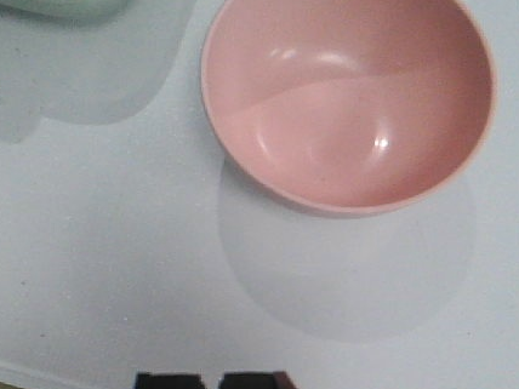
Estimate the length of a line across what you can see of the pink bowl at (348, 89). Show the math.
Actual size ≈ 13.6 cm
Edges: (204, 96), (492, 96)
Apparent size = 492 − 204 = 288 px
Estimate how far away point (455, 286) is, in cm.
30.3
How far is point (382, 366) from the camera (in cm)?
29.2
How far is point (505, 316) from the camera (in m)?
0.299
